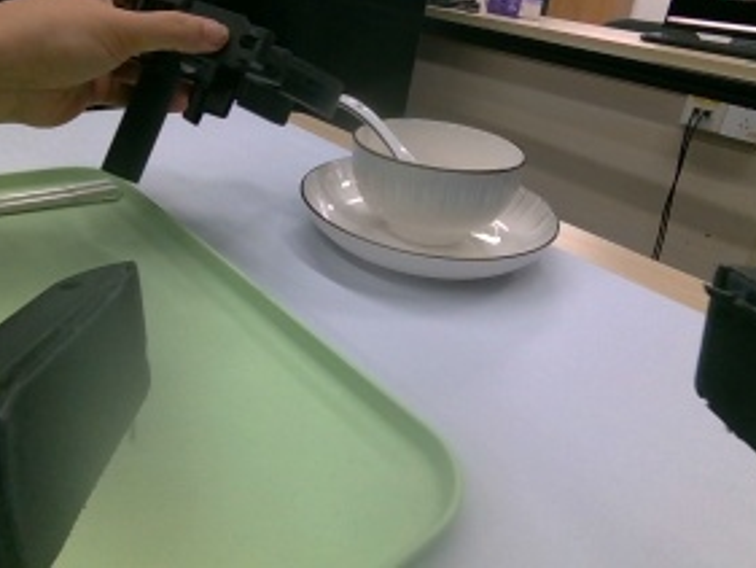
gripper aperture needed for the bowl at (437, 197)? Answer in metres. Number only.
0.102
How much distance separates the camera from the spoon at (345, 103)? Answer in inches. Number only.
15.7
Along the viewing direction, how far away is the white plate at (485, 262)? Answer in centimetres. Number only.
34.5
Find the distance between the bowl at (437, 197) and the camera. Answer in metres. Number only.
0.350
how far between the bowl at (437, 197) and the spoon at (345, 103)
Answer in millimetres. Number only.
102
